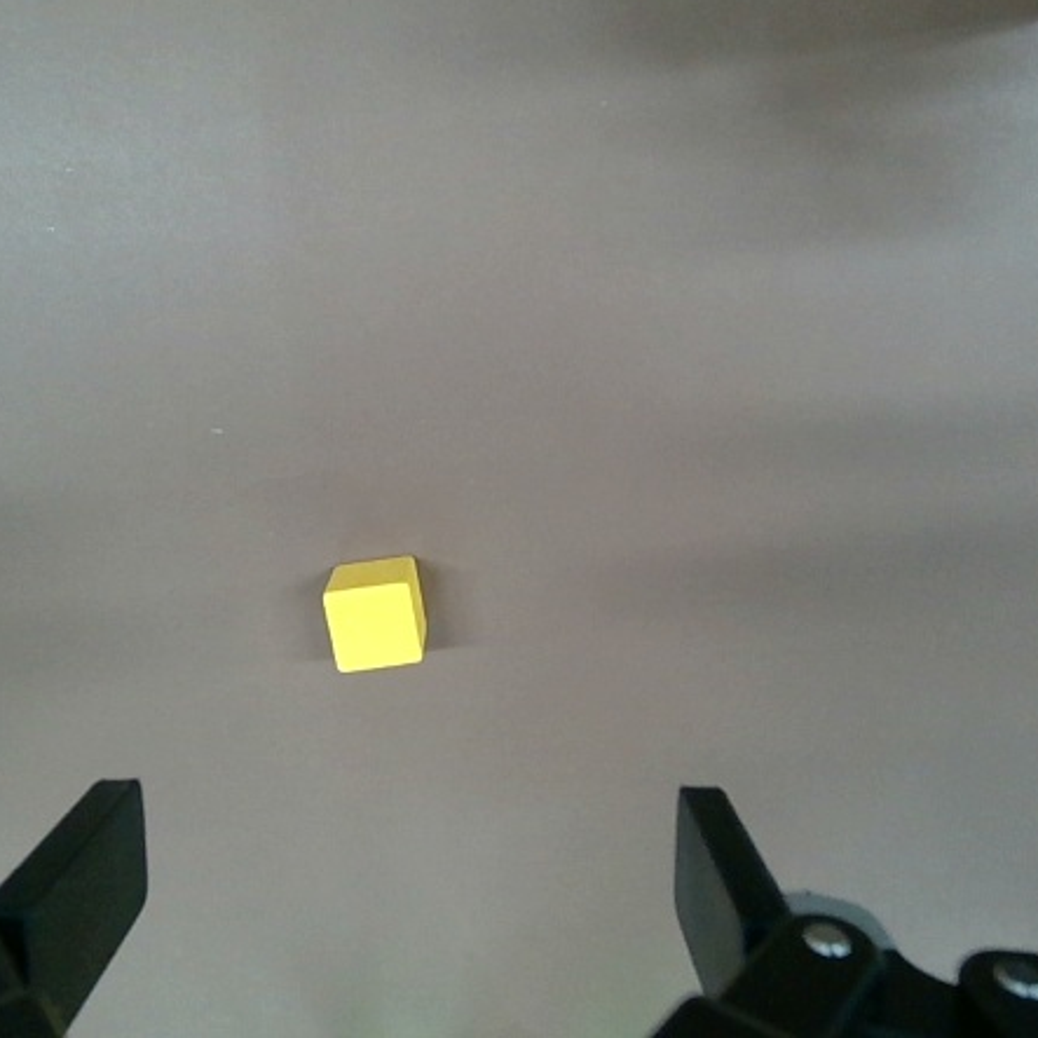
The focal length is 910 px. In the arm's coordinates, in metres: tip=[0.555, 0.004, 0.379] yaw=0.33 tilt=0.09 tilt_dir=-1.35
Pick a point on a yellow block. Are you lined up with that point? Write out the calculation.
Yellow block: at (371, 603)
Going straight down, the gripper lands at: (461, 446)
Error right in the picture ≈ -0.050 m
Error up in the picture ≈ -0.077 m
Picture right, in the arm's axes = (cos(yaw), sin(yaw)) = (cos(0.33), sin(0.33)) = (0.946, 0.324)
Picture up, in the arm's axes = (-sin(yaw), cos(yaw)) = (-0.324, 0.946)
Move = error right · picture right + error up · picture up = -0.050 · (0.946, 0.324) + (-0.077) · (-0.324, 0.946) = (-0.022, -0.089) m
Target = tip + move = (0.555, 0.004) + (-0.022, -0.089) = (0.533, -0.085) m
Length of the move = √((-0.022)² + (-0.089)²) = 0.092 m
Lined up (within 0.02 m)? 0.092 ≥ 0.02, so no
